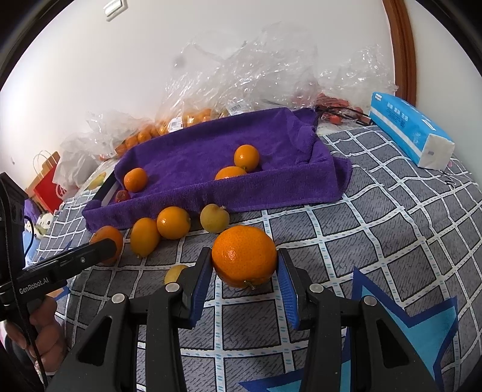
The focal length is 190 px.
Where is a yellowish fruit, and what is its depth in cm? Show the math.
Position in the image: (214, 218)
Edge pixels: (200, 214), (228, 223)
Apparent size = √((228 - 200)² + (223 - 214)²) = 29 px
True size ≈ 2.7 cm
Depth = focal length × true size / apparent size = 190 × 2.7 / 29 = 17.7 cm
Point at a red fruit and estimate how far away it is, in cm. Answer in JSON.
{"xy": [123, 195], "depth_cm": 22.2}
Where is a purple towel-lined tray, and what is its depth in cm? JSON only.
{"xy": [297, 170], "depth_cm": 15.8}
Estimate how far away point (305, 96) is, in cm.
30.1
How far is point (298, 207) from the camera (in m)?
0.172
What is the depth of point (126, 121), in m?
0.372
